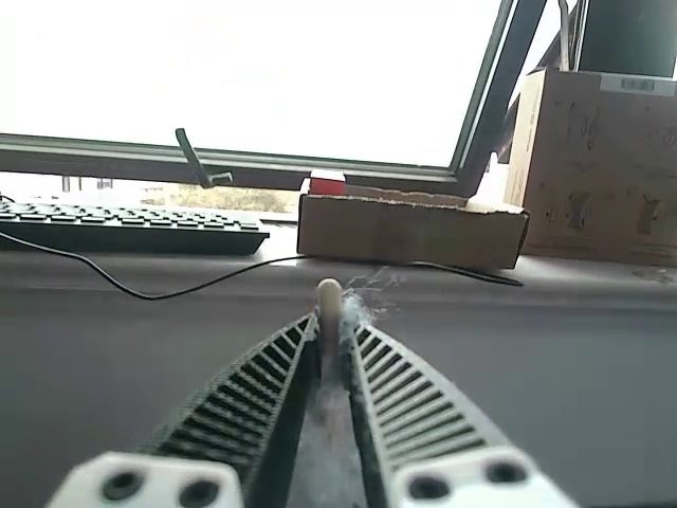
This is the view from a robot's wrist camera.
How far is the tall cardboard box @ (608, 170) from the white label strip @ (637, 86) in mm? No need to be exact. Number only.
81
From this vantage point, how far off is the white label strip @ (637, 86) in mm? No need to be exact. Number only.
454
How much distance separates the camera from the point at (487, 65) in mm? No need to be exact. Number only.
745
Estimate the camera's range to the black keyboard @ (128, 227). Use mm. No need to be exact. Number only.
340
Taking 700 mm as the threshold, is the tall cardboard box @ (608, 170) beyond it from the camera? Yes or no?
no
